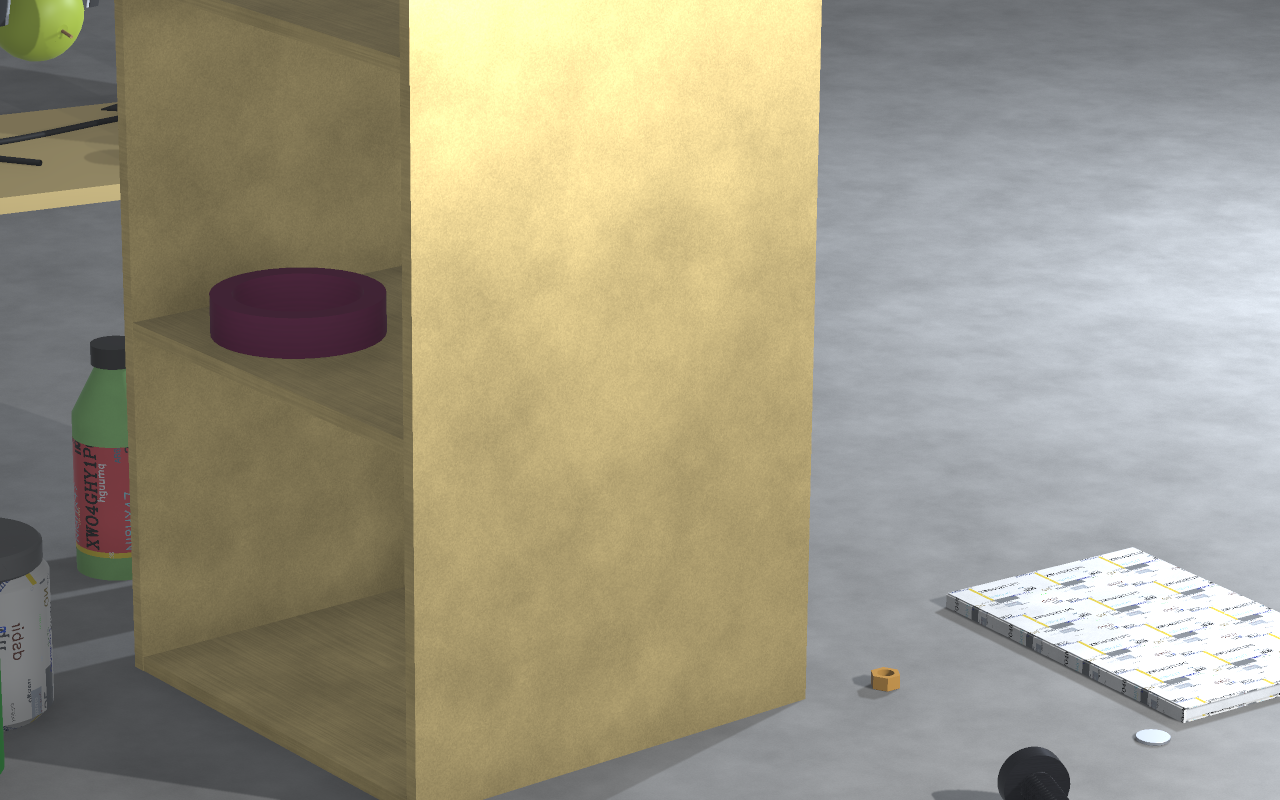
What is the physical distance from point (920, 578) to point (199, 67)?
1.908 ft

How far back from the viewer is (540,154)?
2.190 m

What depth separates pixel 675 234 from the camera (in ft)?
7.432

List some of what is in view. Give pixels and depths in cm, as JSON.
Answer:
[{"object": "book", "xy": [1139, 630], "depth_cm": 250.7}, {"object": "coin", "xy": [1153, 737], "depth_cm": 236.7}]

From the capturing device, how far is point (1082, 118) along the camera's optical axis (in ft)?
12.262

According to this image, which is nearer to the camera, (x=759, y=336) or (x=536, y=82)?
(x=536, y=82)

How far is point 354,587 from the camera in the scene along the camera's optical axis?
2.542m

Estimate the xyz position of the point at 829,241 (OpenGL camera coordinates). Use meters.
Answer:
(0.154, 0.129, -3.347)

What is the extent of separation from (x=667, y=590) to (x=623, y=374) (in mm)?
139

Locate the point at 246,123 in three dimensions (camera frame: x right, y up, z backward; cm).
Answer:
(-23.0, 16.1, -240.3)

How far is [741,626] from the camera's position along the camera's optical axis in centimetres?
237.4

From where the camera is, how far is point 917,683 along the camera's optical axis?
2.447 meters

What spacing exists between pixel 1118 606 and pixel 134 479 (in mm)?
611

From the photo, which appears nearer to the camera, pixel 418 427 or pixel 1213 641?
pixel 418 427

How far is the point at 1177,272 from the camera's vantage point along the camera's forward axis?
3.271 metres

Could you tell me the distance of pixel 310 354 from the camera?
2324mm

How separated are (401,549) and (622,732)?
11.02 inches

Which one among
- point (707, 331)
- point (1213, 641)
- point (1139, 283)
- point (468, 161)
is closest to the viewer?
point (468, 161)
